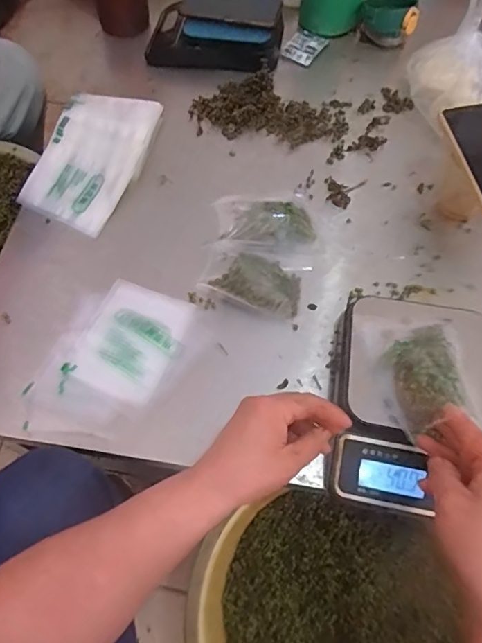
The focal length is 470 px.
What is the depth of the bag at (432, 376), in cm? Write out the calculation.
Edges: (403, 335), (432, 430)
True span ~ 9.2 cm
Span in pixels = sqrt((432 - 403)**2 + (430 - 335)**2) = 99 px
Distance = focal length * true span / span in pixels = 470 * 9.2 / 99 = 43.7 cm
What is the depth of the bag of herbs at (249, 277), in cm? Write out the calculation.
Edges: (206, 262), (300, 298)
True span ~ 12.2 cm
Span in pixels = sqrt((300 - 206)**2 + (298 - 262)**2) = 101 px
Distance = focal length * true span / span in pixels = 470 * 12.2 / 101 = 56.8 cm
